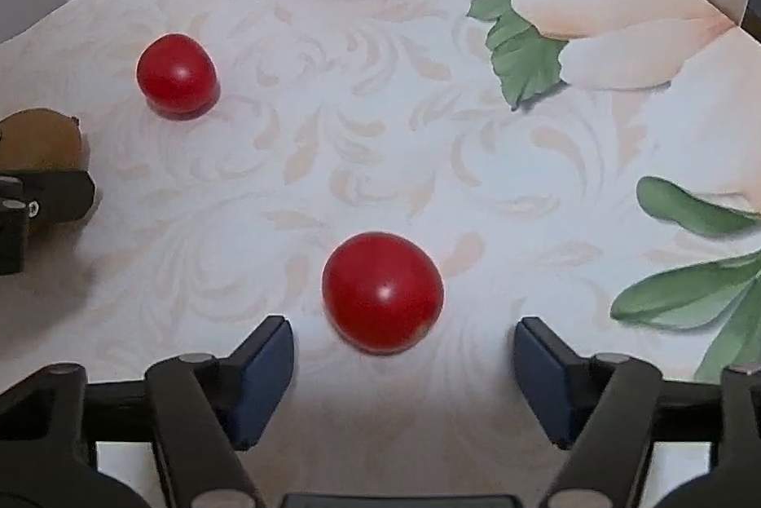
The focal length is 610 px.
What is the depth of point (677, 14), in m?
0.227
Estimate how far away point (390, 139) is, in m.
0.211
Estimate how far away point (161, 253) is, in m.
0.196
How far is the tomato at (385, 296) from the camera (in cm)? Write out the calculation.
Physical size ≈ 3.3 cm
Endpoints: (336, 248), (425, 336)
Size in pixels = √((425 − 336)² + (336 − 248)²) = 125 px
Depth = focal length × physical size ÷ size in pixels = 610 × 3.3 ÷ 125 = 16.1 cm
